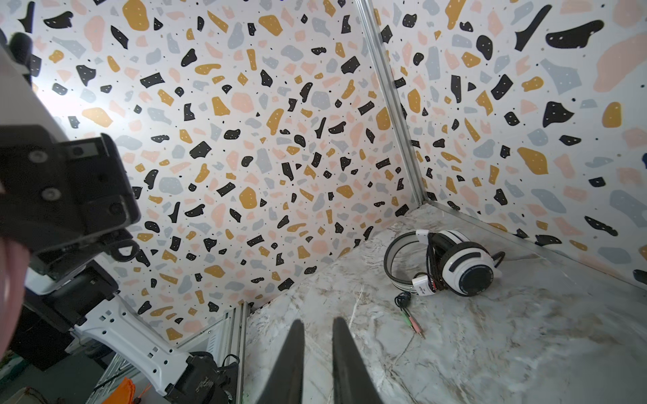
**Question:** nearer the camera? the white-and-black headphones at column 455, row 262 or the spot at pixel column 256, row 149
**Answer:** The white-and-black headphones at column 455, row 262.

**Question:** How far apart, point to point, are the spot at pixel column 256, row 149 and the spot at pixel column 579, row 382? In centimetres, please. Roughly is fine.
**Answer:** About 76 cm.

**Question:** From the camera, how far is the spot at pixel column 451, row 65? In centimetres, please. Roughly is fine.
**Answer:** About 50 cm.

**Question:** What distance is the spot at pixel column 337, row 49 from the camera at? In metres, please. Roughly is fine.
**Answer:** About 0.66 m.

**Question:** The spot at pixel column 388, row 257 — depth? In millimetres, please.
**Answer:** About 594 mm.

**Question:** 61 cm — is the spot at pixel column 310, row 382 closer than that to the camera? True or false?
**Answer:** True.

